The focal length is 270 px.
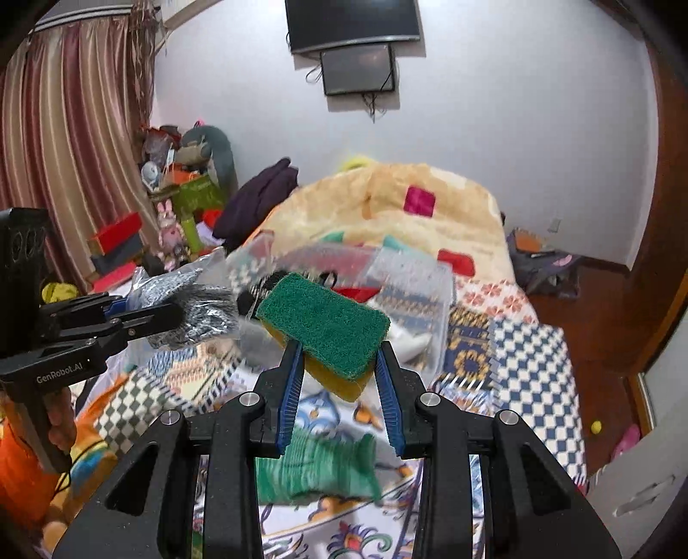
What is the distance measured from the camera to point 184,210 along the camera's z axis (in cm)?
146.2

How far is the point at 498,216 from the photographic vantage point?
0.688 metres

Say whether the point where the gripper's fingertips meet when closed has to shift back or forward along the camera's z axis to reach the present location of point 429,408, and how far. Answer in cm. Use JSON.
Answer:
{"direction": "back", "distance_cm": 5.7}

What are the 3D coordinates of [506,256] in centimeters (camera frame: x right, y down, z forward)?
(44.4, -7.5, 58.8)

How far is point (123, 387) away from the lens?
0.234m

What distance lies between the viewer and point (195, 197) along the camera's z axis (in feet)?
4.876

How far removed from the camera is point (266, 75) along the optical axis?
125.2 centimetres

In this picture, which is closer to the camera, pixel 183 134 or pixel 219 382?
pixel 219 382

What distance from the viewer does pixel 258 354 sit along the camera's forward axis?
253mm

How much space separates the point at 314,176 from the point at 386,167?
96.6 cm

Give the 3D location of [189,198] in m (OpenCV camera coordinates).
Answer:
(-0.927, -0.550, 1.441)

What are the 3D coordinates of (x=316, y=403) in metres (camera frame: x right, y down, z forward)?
(-0.019, 0.113, 0.236)

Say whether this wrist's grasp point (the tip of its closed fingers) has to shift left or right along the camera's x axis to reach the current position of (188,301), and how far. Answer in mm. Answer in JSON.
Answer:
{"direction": "left", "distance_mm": 100}

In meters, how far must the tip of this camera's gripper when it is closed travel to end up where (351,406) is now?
0.130

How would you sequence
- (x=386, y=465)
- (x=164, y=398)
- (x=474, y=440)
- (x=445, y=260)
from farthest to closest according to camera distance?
(x=445, y=260) → (x=164, y=398) → (x=386, y=465) → (x=474, y=440)

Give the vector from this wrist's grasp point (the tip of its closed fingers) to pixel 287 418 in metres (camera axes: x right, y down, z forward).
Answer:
(-0.017, 0.007, -0.051)

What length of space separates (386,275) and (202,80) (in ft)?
6.723

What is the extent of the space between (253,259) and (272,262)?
48 millimetres

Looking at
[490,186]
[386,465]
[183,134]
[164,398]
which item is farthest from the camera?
[183,134]

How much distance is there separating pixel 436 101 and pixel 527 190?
0.749 metres

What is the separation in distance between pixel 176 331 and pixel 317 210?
0.675m

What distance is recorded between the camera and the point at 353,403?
0.235 metres

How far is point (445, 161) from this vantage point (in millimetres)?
1317

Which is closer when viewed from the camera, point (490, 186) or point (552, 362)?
point (552, 362)

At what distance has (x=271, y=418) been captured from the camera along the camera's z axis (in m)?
0.072

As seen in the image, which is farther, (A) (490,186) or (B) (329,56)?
(A) (490,186)

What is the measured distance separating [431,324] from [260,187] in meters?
0.841
